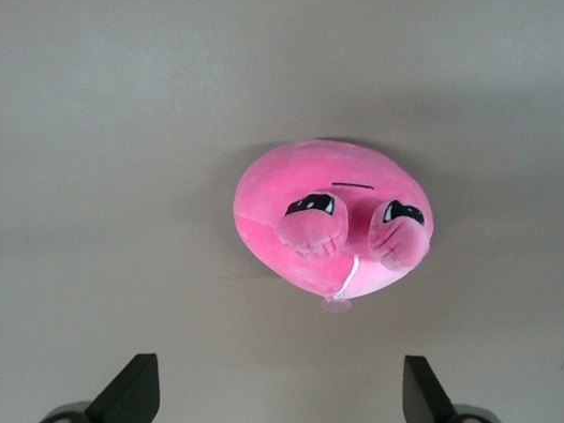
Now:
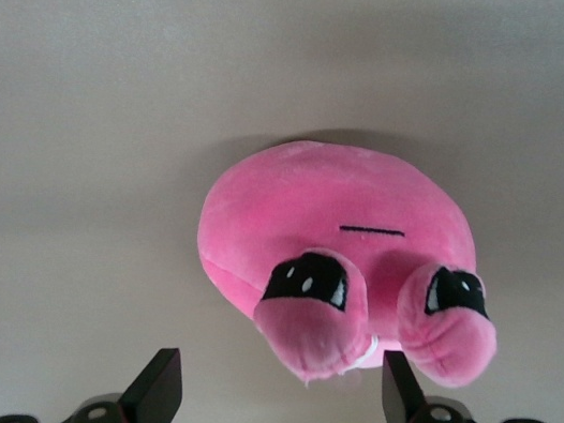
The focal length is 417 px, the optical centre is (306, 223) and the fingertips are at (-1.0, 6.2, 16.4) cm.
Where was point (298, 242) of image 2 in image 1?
[304, 192]
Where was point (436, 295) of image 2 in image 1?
[390, 213]
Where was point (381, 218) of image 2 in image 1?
[358, 178]
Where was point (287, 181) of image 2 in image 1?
[297, 158]
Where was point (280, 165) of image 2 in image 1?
[292, 150]
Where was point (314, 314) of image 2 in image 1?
[314, 216]
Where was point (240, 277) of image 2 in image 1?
[265, 223]
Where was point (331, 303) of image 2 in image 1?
[325, 211]
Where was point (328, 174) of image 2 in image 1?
[324, 153]
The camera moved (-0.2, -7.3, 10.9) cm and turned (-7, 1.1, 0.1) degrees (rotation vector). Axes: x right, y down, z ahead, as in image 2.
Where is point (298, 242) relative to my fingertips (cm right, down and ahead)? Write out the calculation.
Match in image 1: (304, 192)
Lens distortion: small
Without the rotation = (304, 192) rotated by (7, -1.1, -0.1) degrees = (296, 140)
Shift in y = 140 − 242 = -102 px
Pixels from centre = 140 − 223 = -83 px
Depth = (focal length × move down − pixels from centre × move ahead) / shift = (417 × (-7.3) − (-83) × 10.9) / (-102) = (-3044.1 − (-904.7)) / (-102) = -2139.4 / (-102) = 21.0 cm
Right of the camera = (x − centre x) × depth / focal length = (298 − 306) × 21.0 / 417 = -0.4 cm
Down from the camera = (y − centre y) × depth / focal length = (242 − 223) × 21.0 / 417 = 1.0 cm
Offset = (right, down, depth) − fingertips = (-0.4, 1.0, 21.0) − (-1.0, 6.2, 16.4) = (0.6, -5.2, 4.6) cm
Between the fingers? no
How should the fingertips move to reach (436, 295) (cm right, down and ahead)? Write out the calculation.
Match in image 1: (390, 213)
Lens distortion: small
Without the rotation = (390, 213) rotated by (7, -1.1, -0.1) degrees = (382, 162)
Shift in y = 162 − 295 = -133 px
Pixels from centre = 162 − 223 = -61 px
Depth = (focal length × move down − pixels from centre × move ahead) / shift = (417 × (-7.3) − (-61) × 10.9) / (-133) = (-3044.1 − (-664.9)) / (-133) = -2379.2 / (-133) = 17.9 cm
Right of the camera = (x − centre x) × depth / focal length = (436 − 306) × 17.9 / 417 = 5.6 cm
Down from the camera = (y − centre y) × depth / focal length = (295 − 223) × 17.9 / 417 = 3.1 cm
Offset = (right, down, depth) − fingertips = (5.6, 3.1, 17.9) − (-1.0, 6.2, 16.4) = (6.6, -3.1, 1.5) cm
Between the fingers? no
